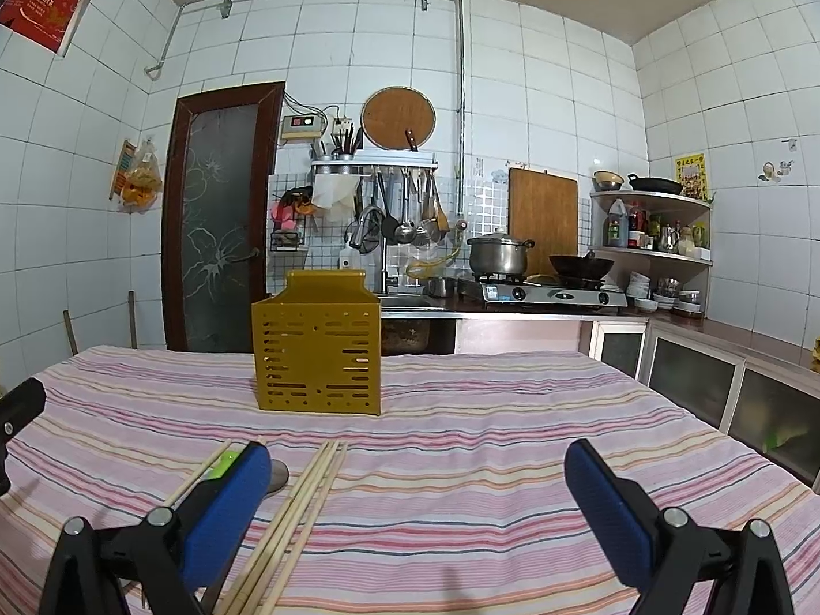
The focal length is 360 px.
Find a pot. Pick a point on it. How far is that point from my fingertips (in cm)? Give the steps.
Where the fingertips would meet: pixel (418, 436), depth ~ 12.9 cm
Pot: pixel (493, 254), depth ~ 135.9 cm
Forward = object depth - fingertip depth = 135.9 - 12.9 = 123.0 cm
Right of the fingertips ~ 30.5 cm
Down from the fingertips ~ -36.7 cm
Total distance = sqrt(forward**2 + right**2 + down**2) = sqrt(123.0**2 + 30.5**2 + (-36.7)**2) = 131.9 cm
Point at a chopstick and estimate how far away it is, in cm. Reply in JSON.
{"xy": [265, 611], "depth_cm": 13.7}
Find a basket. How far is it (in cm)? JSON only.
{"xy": [316, 335], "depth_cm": 38.8}
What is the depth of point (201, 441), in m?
0.309
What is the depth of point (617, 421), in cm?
36.2
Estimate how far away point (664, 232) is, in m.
1.491
